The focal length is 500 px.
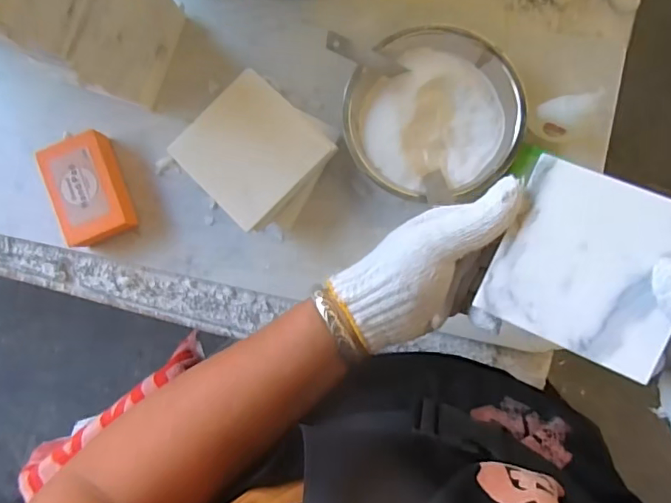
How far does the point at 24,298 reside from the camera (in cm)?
132.2

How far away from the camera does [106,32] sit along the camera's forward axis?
14.22 inches

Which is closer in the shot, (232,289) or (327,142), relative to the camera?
(327,142)

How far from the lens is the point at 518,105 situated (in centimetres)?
41.6

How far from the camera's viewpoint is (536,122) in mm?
437

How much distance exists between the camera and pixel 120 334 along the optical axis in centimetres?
129.6

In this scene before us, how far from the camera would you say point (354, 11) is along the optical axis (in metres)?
0.457

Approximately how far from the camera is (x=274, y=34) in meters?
0.458

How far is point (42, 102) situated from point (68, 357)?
1.042 meters

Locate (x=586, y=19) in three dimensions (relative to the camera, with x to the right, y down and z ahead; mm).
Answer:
(236, -218, 465)

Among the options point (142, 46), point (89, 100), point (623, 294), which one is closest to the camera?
point (623, 294)

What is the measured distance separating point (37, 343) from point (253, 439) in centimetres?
127.3

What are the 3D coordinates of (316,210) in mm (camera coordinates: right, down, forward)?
(-18, -38, 466)

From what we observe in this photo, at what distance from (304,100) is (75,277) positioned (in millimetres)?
282

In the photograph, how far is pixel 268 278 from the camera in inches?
18.24

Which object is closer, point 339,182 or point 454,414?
point 454,414

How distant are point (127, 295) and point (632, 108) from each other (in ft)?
4.677

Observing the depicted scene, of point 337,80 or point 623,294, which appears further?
point 337,80

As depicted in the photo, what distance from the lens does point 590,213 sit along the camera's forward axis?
0.949ft

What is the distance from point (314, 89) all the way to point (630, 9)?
0.303 m

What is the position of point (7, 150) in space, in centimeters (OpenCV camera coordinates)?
(-32.2, -9.9, 47.4)

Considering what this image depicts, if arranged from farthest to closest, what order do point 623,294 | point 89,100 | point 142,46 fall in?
1. point 89,100
2. point 142,46
3. point 623,294

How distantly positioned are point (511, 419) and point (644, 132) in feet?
4.392
